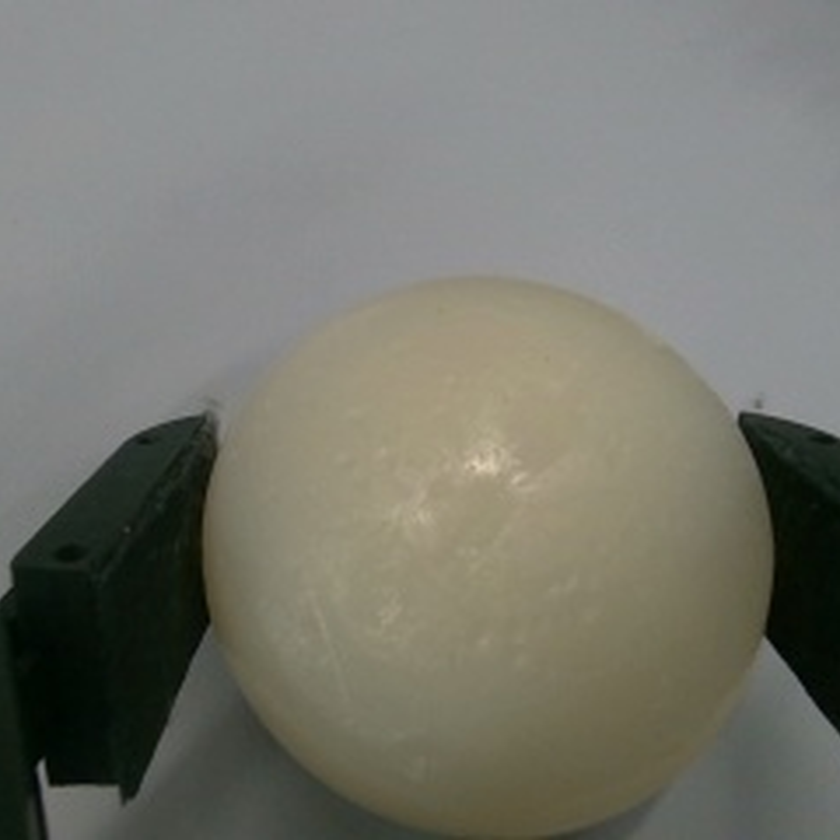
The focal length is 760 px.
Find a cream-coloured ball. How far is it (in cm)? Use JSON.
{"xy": [491, 526], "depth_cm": 7.0}
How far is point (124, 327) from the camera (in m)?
0.132
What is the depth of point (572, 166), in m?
0.153
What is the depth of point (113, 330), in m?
0.131
